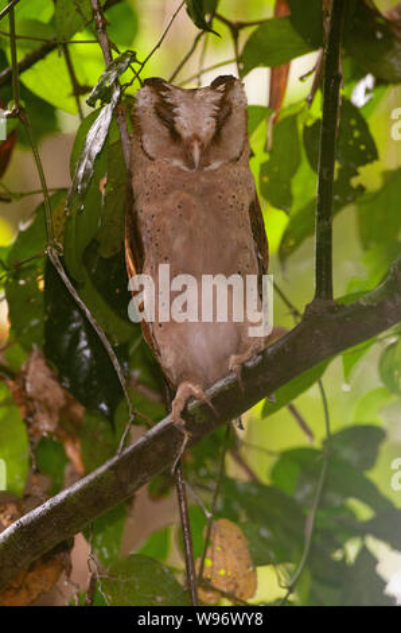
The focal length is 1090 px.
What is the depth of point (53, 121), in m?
0.839
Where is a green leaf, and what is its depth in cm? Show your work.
Location: (78, 350)
Edge pixels: (46, 265), (111, 419)
Span in pixels = √((111 − 46)² + (419 − 265)²) = 167 px
Actual span ≈ 11.7 cm
Depth = focal length × actual span ÷ span in pixels = 1090 × 11.7 ÷ 167 = 76.4 cm
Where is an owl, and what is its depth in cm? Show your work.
Location: (195, 221)
Edge pixels: (182, 423), (190, 89)
Span in pixels = √((190 − 182)² + (423 − 89)²) = 334 px
Actual span ≈ 22.6 cm
Depth = focal length × actual span ÷ span in pixels = 1090 × 22.6 ÷ 334 = 73.8 cm
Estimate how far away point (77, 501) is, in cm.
65.1
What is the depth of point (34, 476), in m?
0.790
